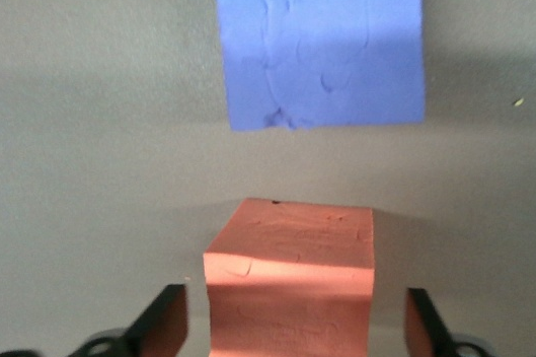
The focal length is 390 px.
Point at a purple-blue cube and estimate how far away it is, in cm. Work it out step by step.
Location: (319, 22)
Edge pixels: (219, 28), (421, 17)
Size in the image = sqrt((421 - 219)^2 + (28 - 17)^2) = 202 px
Real size: about 5.9 cm
Depth = focal length * real size / size in the image = 390 * 5.9 / 202 = 11.4 cm
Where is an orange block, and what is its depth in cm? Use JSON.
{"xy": [289, 306], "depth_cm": 13.7}
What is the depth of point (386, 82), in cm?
11.7
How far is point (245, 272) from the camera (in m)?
0.136
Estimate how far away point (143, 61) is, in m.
0.180
